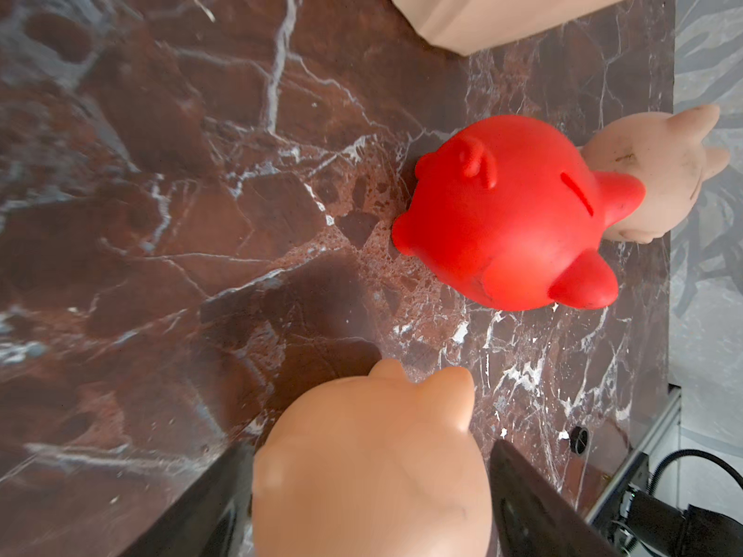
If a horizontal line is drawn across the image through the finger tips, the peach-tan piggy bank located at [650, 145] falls above it.
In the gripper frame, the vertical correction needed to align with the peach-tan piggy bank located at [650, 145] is 6 cm up.
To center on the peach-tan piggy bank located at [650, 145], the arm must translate right.
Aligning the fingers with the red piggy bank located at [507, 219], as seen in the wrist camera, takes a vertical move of 4 cm up.
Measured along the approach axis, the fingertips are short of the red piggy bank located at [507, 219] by 9 cm.
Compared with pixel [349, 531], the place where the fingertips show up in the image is higher.
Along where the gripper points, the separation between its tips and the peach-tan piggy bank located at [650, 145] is 23 cm.
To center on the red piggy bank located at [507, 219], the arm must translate right.
